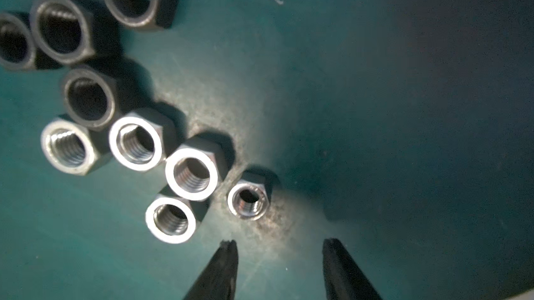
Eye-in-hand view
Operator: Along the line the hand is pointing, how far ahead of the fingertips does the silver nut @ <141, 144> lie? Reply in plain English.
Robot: The axial distance from the jaws to the silver nut @ <141, 144> is 3 centimeters.
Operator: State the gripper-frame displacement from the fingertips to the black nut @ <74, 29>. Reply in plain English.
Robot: Seen from the gripper's frame, the fingertips reach the black nut @ <74, 29> by moving 9 centimeters left, 9 centimeters up and 3 centimeters forward.
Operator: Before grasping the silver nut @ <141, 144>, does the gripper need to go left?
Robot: Yes.
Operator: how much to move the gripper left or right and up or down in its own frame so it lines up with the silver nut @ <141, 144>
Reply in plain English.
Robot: The sideways and vertical offset from the gripper's axis to the silver nut @ <141, 144> is 7 centimeters left and 4 centimeters up.
